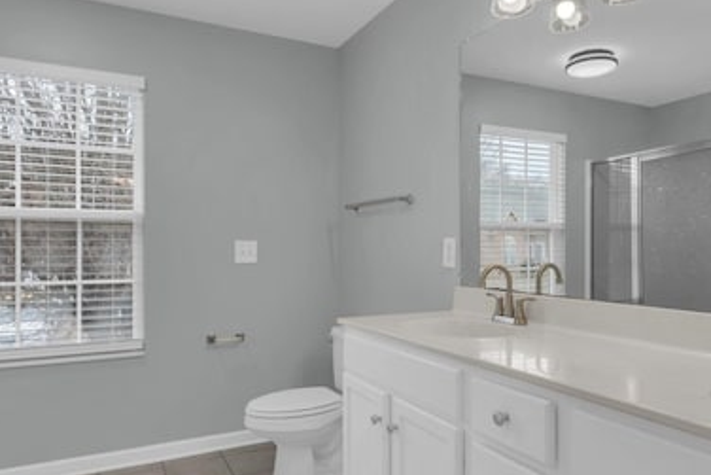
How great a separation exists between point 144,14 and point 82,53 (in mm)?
408

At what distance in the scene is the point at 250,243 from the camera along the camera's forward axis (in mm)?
3140

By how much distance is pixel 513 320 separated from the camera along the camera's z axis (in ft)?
6.05

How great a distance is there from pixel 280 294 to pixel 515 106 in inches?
73.6

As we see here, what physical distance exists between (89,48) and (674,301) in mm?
2939

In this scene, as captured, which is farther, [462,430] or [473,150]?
[473,150]

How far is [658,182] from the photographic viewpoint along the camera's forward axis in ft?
4.89

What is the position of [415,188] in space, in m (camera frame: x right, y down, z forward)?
(0.30, -0.24, 2.53)

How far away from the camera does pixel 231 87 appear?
3105 mm

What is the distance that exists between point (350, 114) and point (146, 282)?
61.5 inches

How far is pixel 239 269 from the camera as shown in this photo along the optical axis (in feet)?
10.2

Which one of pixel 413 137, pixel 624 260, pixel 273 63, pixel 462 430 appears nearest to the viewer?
pixel 462 430

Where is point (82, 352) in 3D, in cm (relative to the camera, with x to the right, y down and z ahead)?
(-143, 61, 275)

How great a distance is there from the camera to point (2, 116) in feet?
8.66

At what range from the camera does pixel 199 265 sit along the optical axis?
3012 mm

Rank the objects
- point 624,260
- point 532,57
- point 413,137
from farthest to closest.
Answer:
1. point 413,137
2. point 532,57
3. point 624,260

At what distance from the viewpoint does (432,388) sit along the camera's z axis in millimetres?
1425

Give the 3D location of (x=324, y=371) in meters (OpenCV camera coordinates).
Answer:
(-0.19, 0.87, 3.32)

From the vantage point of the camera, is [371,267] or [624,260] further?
[371,267]

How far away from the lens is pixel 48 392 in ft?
8.83

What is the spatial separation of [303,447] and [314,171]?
1662 millimetres

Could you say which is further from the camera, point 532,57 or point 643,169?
point 532,57

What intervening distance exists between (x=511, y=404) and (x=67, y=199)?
2.52m
